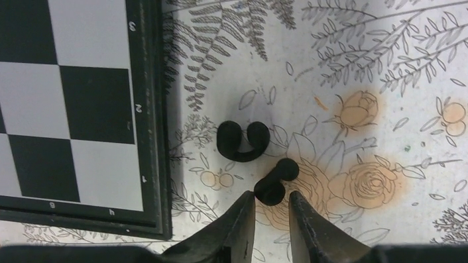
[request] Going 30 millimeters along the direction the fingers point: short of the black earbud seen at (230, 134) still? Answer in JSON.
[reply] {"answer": false}
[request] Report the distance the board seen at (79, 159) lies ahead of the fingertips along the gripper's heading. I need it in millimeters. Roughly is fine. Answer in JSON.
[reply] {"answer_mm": 12}
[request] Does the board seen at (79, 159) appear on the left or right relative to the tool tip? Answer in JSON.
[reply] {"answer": "left"}
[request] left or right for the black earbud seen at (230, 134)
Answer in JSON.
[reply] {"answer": "left"}
